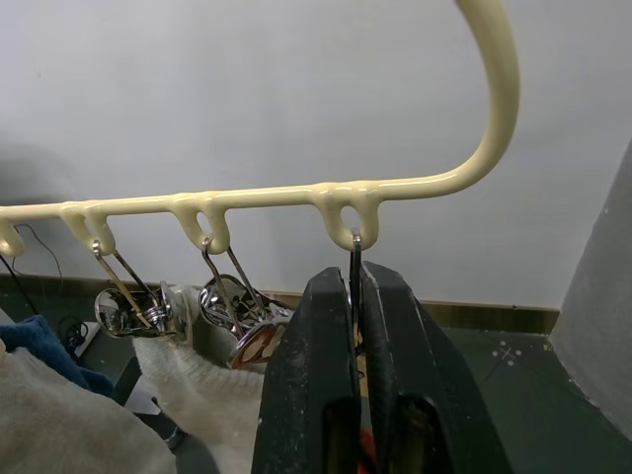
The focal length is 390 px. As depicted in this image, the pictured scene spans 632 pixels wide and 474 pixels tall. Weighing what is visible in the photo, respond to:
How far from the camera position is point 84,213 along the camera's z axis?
135mm

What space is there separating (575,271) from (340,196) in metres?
0.94

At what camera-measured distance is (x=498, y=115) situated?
85 millimetres

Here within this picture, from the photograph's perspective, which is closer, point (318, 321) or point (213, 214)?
point (318, 321)

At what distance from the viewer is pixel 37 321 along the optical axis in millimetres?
207

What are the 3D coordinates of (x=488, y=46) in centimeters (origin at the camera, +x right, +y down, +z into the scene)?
(3.5, -3.9, 7.8)

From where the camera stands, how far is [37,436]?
0.525 ft

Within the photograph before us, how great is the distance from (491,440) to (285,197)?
0.08 m

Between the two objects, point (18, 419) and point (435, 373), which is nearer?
point (435, 373)

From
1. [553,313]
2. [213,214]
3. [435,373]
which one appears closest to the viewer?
[435,373]

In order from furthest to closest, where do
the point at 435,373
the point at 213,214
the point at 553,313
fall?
the point at 553,313, the point at 213,214, the point at 435,373

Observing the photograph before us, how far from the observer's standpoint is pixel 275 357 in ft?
0.23

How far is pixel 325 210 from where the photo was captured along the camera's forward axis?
0.366 ft

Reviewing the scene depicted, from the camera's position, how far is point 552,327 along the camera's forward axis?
957 mm

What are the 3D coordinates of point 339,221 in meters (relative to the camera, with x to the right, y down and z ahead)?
(0.006, -0.005, 0.113)

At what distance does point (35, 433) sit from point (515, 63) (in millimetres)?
213

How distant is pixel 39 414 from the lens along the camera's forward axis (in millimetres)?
164

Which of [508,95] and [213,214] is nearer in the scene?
[508,95]

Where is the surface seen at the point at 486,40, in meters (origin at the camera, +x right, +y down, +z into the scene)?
(0.034, -0.040, 0.078)

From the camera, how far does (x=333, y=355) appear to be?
0.219ft

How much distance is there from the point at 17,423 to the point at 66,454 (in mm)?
25

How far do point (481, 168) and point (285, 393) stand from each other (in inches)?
2.82
